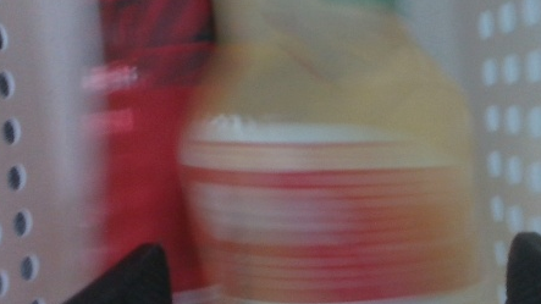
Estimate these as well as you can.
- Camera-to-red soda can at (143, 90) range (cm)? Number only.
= 16.3
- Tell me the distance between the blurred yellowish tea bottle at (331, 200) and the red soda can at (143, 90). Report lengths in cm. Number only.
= 6.4
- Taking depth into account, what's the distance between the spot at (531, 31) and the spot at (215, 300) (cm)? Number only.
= 12.5
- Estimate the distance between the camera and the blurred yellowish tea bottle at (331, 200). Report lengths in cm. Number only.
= 16.6
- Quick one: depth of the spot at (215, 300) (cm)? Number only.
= 17.2
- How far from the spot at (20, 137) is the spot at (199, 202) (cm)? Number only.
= 7.2
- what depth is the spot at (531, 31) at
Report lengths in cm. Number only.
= 15.8
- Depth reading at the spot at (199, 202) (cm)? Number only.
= 16.9
